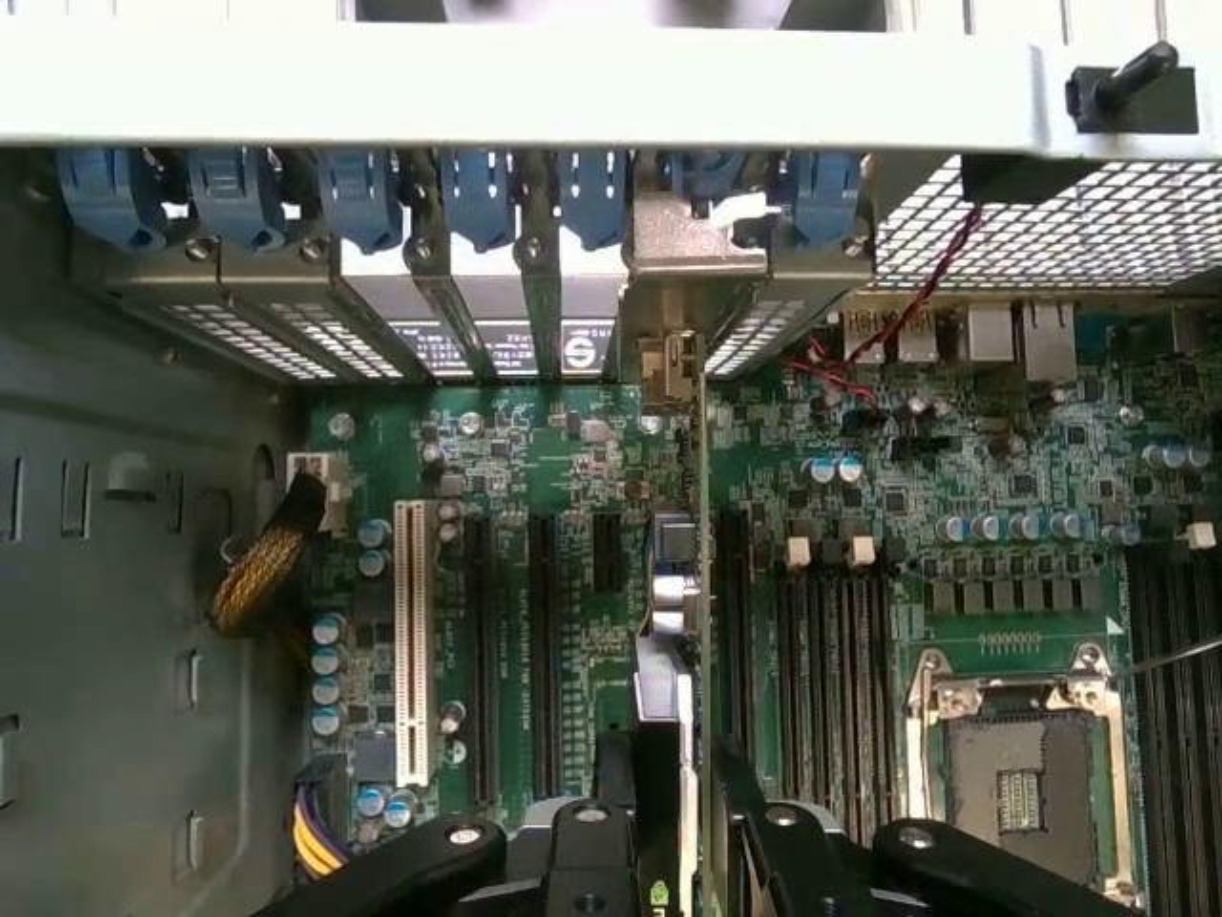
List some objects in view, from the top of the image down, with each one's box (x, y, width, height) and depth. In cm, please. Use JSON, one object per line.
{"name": "blue plastic clip", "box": [57, 147, 109, 105], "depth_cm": 12.1}
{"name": "blue plastic clip", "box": [189, 147, 95, 105], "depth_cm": 12.2}
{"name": "blue plastic clip", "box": [439, 149, 77, 103], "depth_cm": 12.7}
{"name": "blue plastic clip", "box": [317, 151, 86, 103], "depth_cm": 12.5}
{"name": "blue plastic clip", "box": [558, 151, 70, 99], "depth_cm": 12.6}
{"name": "blue plastic clip", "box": [668, 151, 79, 53], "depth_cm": 13.3}
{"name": "blue plastic clip", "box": [781, 153, 80, 93], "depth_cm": 12.9}
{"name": "red wire", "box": [787, 204, 196, 199], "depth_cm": 23.6}
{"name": "braided cable bundle", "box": [210, 472, 117, 164], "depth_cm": 17.1}
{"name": "yellow and purple wire", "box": [292, 787, 59, 92], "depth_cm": 20.0}

